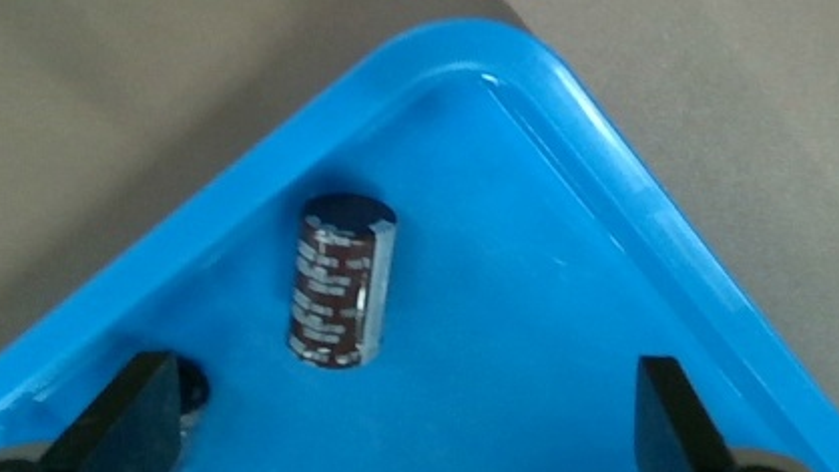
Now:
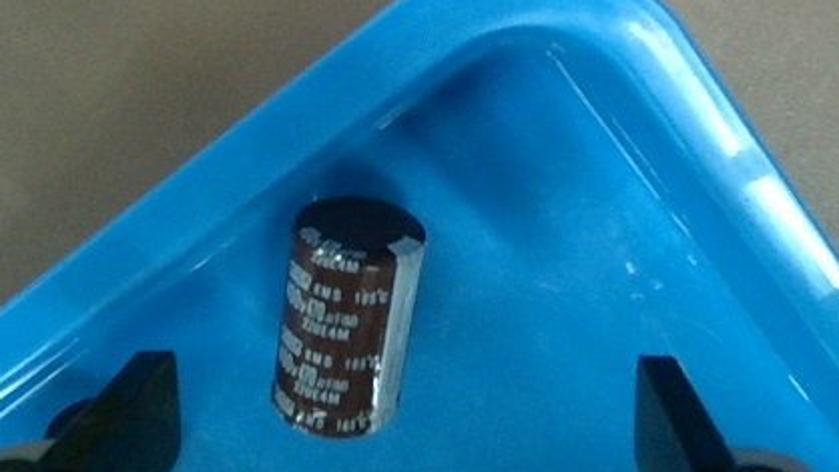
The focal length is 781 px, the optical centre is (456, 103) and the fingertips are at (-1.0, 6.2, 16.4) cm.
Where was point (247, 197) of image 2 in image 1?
[260, 202]
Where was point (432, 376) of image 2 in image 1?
[408, 324]
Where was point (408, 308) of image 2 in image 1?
[386, 272]
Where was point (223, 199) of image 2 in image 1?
[241, 206]
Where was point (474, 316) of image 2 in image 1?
[436, 278]
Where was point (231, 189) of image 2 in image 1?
[246, 198]
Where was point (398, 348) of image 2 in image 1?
[380, 302]
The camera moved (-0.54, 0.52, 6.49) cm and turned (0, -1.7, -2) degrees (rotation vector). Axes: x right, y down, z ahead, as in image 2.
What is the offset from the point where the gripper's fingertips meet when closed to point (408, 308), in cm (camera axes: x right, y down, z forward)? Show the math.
Same point in image 1: (386, 272)
Lens distortion: small
With the camera's turn undone = (386, 272) rotated by (0, 1.7, 2) degrees = (403, 269)
Shift in y = 269 - 308 = -39 px
Pixels from centre = 269 - 103 = 166 px
Depth = (focal length * move down - pixels from centre * move ahead) / shift = (781 * 0.52 - 166 * 6.49) / (-39) = (406.12 - 1077.34) / (-39) = -671.22 / (-39) = 17.2 cm
Right of the camera = (x - centre x) * depth / focal length = (408 - 456) * 17.2 / 781 = -1.1 cm
Down from the camera = (y - centre y) * depth / focal length = (308 - 103) * 17.2 / 781 = 4.5 cm
From the fingertips = (right, down, depth) - fingertips = (-1.1, 4.5, 17.2) - (-1.0, 6.2, 16.4) = (-0.1, -1.7, 0.8) cm
Between the fingers? maybe
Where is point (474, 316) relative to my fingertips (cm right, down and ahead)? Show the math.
Same point in image 1: (436, 278)
Lens distortion: small
With the camera's turn undone = (436, 278) rotated by (0, 1.7, 2) degrees = (453, 278)
Shift in y = 278 - 316 = -38 px
Pixels from centre = 278 - 103 = 175 px
Depth = (focal length * move down - pixels from centre * move ahead) / shift = (781 * 0.52 - 175 * 6.49) / (-38) = (406.12 - 1135.75) / (-38) = -729.63 / (-38) = 19.2 cm
Right of the camera = (x - centre x) * depth / focal length = (474 - 456) * 19.2 / 781 = 0.4 cm
Down from the camera = (y - centre y) * depth / focal length = (316 - 103) * 19.2 / 781 = 5.2 cm
From the fingertips = (right, down, depth) - fingertips = (0.4, 5.2, 19.2) - (-1.0, 6.2, 16.4) = (1.4, -1.0, 2.8) cm
Between the fingers? no
